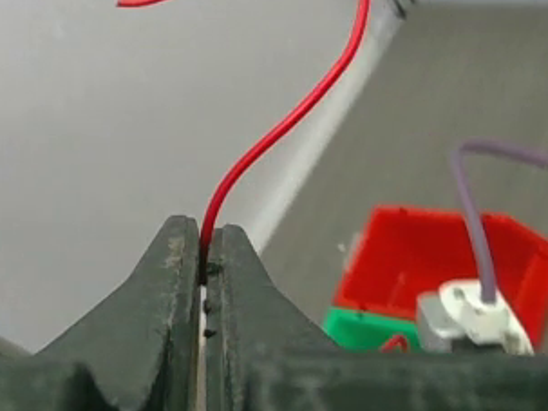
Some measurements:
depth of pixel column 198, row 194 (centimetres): 92.6
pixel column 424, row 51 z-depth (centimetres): 105.5
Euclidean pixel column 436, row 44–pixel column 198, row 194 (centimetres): 38.7
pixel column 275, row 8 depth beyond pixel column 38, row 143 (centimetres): 20.9
